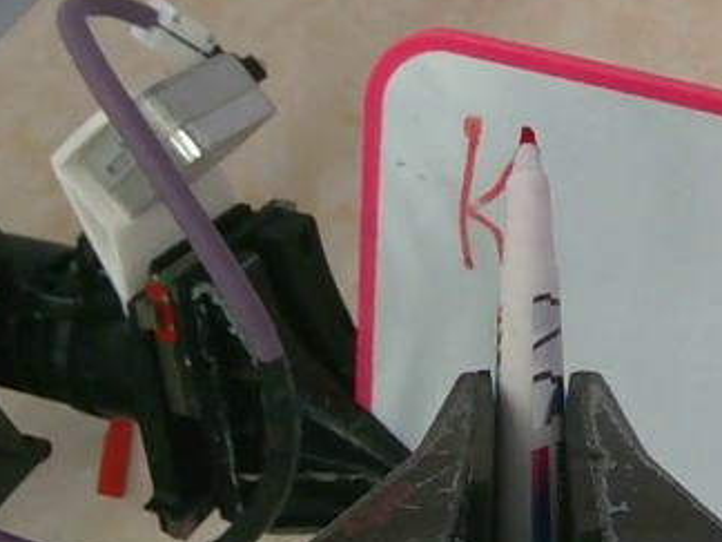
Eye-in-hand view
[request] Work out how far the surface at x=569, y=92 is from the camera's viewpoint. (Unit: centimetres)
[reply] I'd say 25.1 centimetres.
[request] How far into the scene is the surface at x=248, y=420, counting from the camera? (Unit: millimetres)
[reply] Around 326 millimetres.
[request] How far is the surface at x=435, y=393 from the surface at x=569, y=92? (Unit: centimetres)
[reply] About 11.4 centimetres apart.
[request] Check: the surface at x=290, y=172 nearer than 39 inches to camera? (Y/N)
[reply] Y
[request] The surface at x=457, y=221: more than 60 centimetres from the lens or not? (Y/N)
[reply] N
